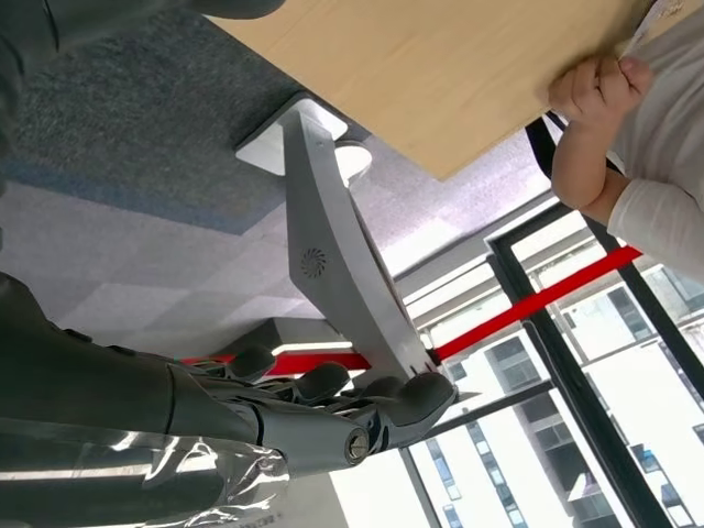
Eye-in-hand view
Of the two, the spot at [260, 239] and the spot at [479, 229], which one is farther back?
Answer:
the spot at [479, 229]
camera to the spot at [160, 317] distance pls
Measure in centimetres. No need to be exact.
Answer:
256 cm
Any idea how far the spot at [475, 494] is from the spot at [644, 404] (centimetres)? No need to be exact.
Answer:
134 cm
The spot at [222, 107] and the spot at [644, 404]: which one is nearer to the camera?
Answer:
the spot at [222, 107]
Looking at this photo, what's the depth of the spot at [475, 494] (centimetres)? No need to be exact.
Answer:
360 cm
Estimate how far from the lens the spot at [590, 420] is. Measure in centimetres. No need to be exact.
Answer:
316 cm
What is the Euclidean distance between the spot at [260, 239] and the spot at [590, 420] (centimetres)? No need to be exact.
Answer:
247 cm
